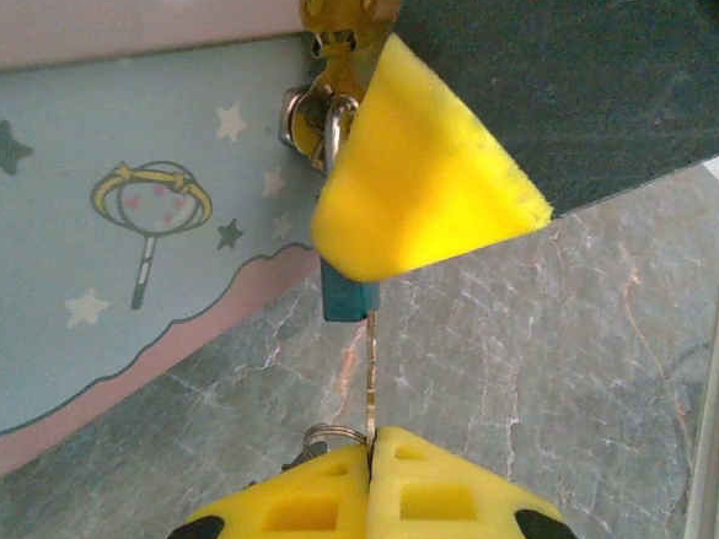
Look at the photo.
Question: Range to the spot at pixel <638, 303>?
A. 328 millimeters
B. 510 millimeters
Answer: A

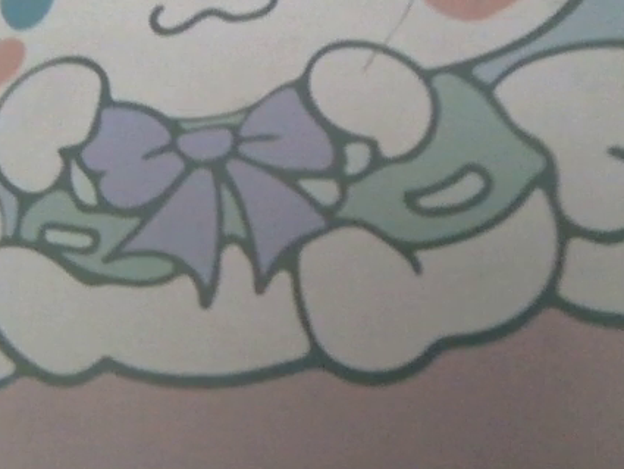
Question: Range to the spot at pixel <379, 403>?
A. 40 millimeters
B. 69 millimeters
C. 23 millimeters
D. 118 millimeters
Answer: A

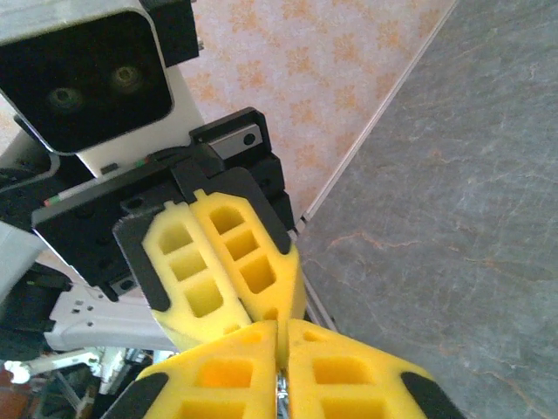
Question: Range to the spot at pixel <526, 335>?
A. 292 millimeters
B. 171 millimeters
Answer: A

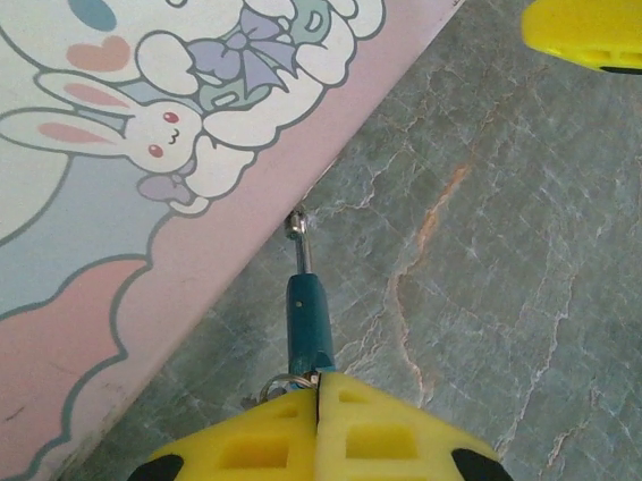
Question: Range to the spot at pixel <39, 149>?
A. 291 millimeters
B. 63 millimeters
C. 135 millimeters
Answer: B

